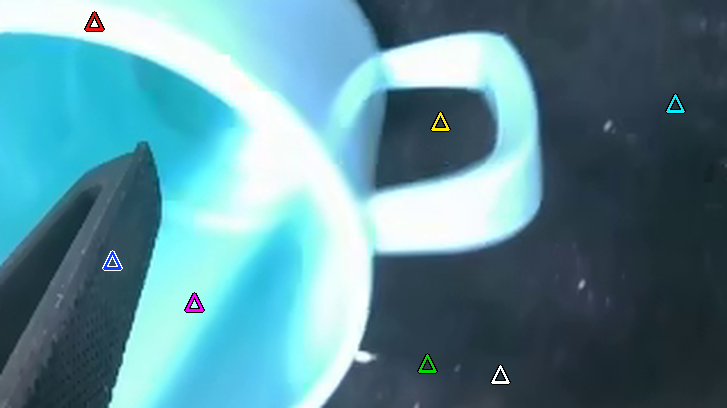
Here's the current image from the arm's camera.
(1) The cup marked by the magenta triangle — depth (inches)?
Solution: 6.2
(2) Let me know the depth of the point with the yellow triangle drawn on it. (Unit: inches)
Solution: 7.5
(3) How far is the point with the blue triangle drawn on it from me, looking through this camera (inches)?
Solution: 4.1
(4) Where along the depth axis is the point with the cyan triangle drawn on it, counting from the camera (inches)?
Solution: 7.1
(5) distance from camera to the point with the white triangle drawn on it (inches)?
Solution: 9.0
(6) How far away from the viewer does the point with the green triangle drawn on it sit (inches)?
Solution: 9.0
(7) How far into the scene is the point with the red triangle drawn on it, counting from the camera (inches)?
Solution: 3.5
